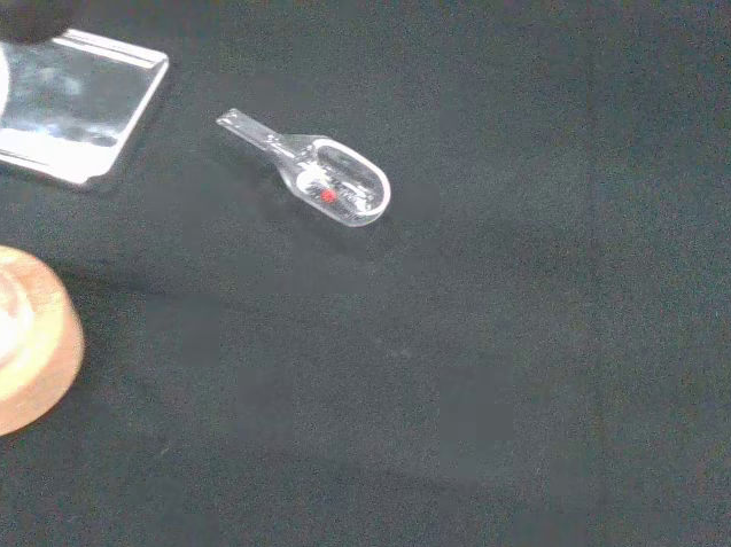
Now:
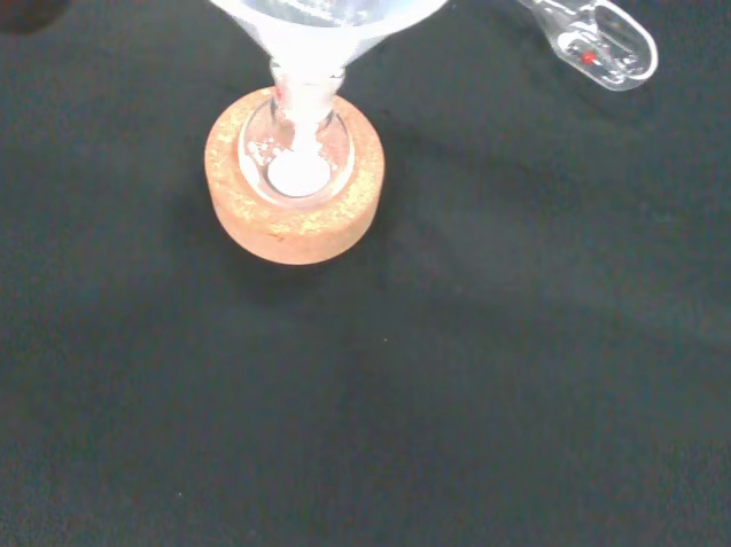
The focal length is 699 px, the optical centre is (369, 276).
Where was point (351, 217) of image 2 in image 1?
[22, 383]
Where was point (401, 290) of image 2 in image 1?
[96, 459]
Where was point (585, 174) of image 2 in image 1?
[319, 312]
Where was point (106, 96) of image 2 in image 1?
out of view
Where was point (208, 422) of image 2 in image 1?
out of view
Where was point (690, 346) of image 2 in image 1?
[421, 492]
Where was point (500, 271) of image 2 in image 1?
[216, 425]
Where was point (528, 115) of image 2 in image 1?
[262, 254]
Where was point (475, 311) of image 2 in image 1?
[182, 474]
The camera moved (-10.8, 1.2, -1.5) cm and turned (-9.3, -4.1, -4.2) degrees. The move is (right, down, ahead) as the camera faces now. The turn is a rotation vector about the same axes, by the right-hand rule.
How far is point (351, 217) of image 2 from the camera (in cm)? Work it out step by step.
Same point in image 1: (22, 383)
Lens distortion: small
Without the rotation = (22, 383) rotated by (9.3, 4.1, 4.2) degrees = (82, 244)
Disparity in x = 82 - 351 = -269 px
Pixels from centre = 82 - 369 = -287 px
Depth = (focal length * move right - pixels from centre * move ahead) / disparity = (699 * (-10.8) - (-287) * (-1.5)) / (-269) = (-7549.2 - 430.5) / (-269) = -7979.7 / (-269) = 29.7 cm
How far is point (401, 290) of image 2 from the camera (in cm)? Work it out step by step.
Same point in image 1: (96, 459)
Lens distortion: small
Without the rotation = (96, 459) rotated by (9.3, 4.1, 4.2) degrees = (151, 321)
Disparity in x = 151 - 401 = -250 px
Pixels from centre = 151 - 369 = -218 px
Depth = (focal length * move right - pixels from centre * move ahead) / disparity = (699 * (-10.8) - (-218) * (-1.5)) / (-250) = (-7549.2 - 327) / (-250) = -7876.2 / (-250) = 31.5 cm
